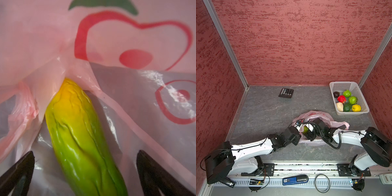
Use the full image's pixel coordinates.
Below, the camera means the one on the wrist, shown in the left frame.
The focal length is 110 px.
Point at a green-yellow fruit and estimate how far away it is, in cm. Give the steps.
Pixel: (77, 129)
Opposite edges: (55, 153), (103, 134)
Span in pixels = √((103 − 55)² + (153 − 134)²) = 52 px
Physical span ≈ 4.7 cm
Distance from the camera = focal length × physical span ÷ span in pixels = 110 × 4.7 ÷ 52 = 9.9 cm
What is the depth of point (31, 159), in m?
0.092
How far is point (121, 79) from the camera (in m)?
0.155
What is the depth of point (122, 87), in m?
0.151
